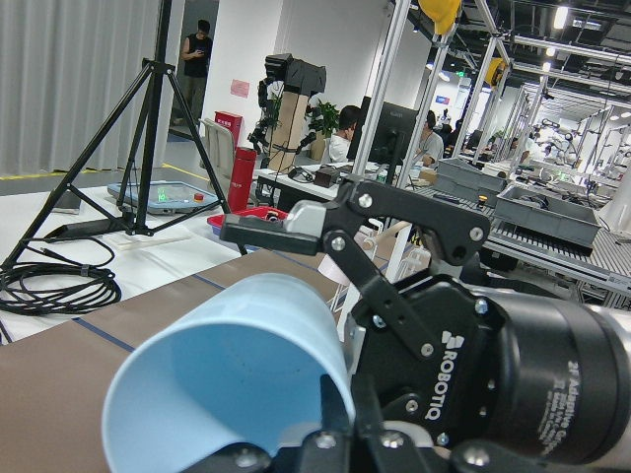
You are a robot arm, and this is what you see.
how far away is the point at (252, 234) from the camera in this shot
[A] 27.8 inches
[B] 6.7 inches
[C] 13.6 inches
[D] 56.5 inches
B
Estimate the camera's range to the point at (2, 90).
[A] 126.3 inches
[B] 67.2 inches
A
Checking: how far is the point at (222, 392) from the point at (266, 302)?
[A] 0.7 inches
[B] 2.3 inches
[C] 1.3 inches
B
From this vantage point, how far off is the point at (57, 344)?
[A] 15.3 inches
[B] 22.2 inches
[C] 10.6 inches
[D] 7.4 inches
B
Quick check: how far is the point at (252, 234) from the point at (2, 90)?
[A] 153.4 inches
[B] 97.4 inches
A
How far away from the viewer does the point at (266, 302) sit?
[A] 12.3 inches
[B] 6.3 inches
B
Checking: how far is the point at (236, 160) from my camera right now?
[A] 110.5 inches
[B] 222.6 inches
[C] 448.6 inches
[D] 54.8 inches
D
